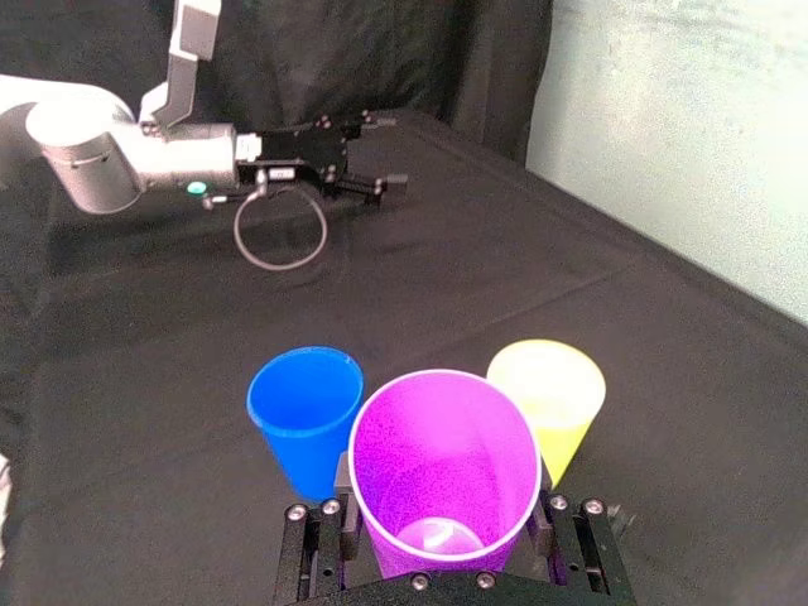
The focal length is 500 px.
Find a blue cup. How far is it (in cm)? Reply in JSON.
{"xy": [304, 397], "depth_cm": 31.5}
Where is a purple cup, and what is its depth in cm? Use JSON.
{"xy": [445, 460], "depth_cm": 19.0}
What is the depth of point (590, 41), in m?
0.856
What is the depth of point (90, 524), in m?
0.301
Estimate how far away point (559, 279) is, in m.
0.492
